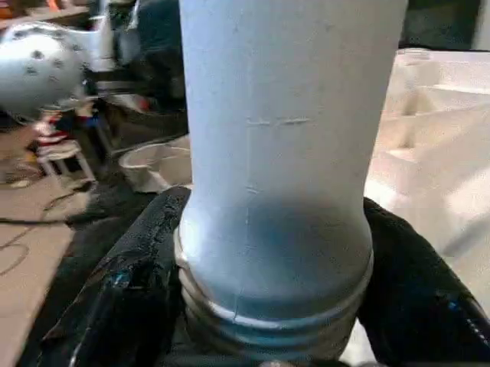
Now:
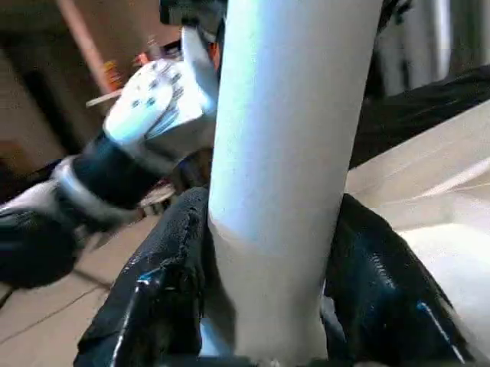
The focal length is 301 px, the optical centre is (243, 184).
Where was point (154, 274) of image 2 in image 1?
on the gripper
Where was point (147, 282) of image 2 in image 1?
on the gripper
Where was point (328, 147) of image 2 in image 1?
moved
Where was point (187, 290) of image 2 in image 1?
on the gripper
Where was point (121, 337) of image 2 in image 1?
on the gripper
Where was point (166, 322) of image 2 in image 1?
on the gripper
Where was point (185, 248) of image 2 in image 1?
on the gripper
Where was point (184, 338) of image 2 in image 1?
on the gripper
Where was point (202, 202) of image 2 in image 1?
on the gripper
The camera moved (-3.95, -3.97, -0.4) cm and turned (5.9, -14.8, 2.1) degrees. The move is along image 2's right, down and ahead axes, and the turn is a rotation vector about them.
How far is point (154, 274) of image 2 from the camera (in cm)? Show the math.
Same point in image 1: it moves with the camera, so can't triangulate
Estimated depth ≈ 6.4 cm
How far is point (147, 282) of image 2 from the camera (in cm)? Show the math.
Same point in image 1: it moves with the camera, so can't triangulate
Estimated depth ≈ 6.2 cm
